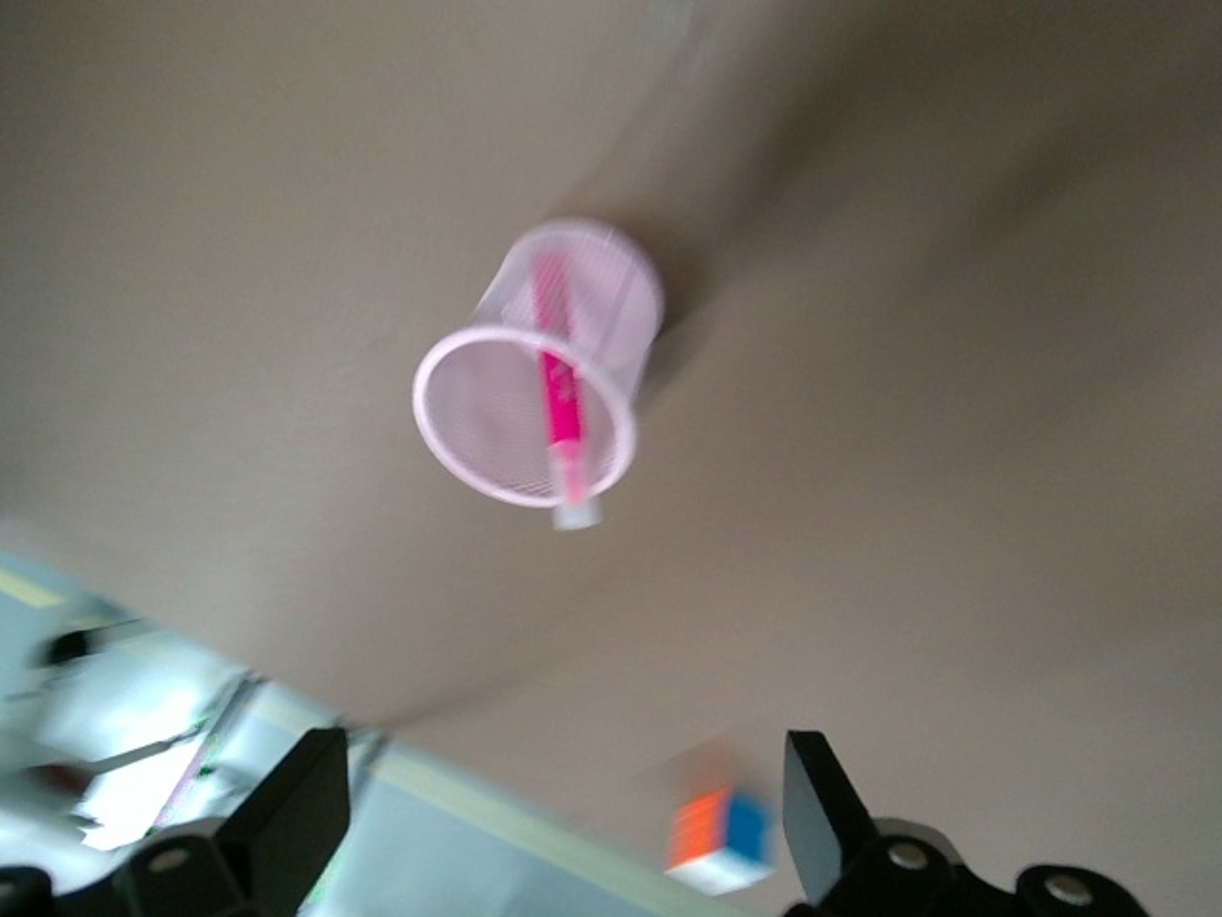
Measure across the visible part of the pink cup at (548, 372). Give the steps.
Real span ≈ 12.8 cm
Edge pixels: (481, 491), (625, 237)
Span in the image = √((625 - 481)² + (491 - 237)²) = 292 px
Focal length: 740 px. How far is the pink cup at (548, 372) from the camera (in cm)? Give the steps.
Distance = focal length × real span / span in the image = 740 × 12.8 / 292 = 32.4 cm
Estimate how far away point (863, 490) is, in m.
0.402
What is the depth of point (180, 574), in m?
0.602
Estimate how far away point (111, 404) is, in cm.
47.6
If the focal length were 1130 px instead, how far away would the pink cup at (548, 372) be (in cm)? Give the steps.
Distance = focal length × real span / span in the image = 1130 × 12.8 / 292 = 49.5 cm
